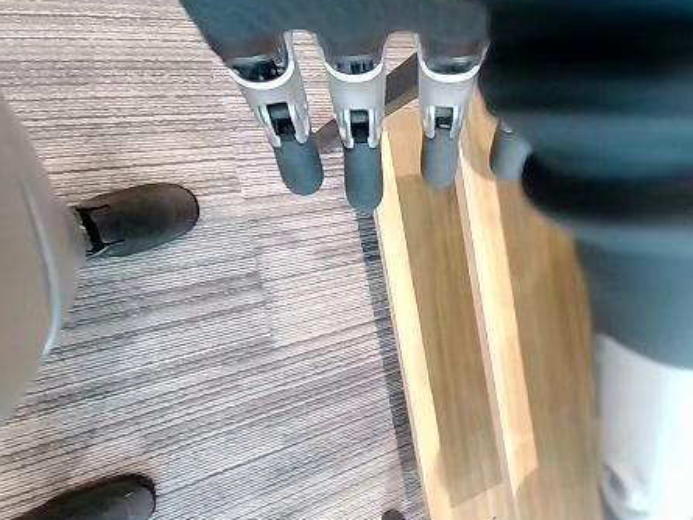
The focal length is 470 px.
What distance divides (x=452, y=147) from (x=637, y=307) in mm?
122

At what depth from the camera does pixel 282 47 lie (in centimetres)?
9.3

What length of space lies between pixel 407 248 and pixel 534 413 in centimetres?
22.5

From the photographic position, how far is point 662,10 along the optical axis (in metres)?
0.041

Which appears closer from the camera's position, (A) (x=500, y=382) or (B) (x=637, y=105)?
(B) (x=637, y=105)

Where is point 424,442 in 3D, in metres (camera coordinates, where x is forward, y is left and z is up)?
(0.541, -0.092, -0.215)

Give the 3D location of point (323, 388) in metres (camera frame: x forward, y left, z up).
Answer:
(0.589, 0.028, -0.161)

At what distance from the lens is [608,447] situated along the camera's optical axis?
0.064 m

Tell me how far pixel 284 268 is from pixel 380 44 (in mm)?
494

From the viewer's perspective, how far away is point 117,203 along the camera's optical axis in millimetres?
475

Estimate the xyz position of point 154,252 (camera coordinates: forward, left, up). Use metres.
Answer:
(0.518, 0.203, 0.008)

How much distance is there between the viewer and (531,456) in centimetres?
37.0

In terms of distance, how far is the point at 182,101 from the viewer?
527mm

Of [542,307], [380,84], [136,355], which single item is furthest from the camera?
[136,355]

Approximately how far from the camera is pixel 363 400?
2.006 feet

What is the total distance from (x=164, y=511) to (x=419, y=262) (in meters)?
0.390

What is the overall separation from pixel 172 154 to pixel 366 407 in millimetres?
385

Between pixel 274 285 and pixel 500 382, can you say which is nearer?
pixel 500 382

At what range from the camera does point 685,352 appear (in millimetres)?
49

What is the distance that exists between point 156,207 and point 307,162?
373mm

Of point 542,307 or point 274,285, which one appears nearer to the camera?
point 542,307

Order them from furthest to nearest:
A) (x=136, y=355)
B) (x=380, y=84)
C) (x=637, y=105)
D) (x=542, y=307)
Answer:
(x=136, y=355), (x=542, y=307), (x=380, y=84), (x=637, y=105)

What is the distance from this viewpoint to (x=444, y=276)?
20.84 inches
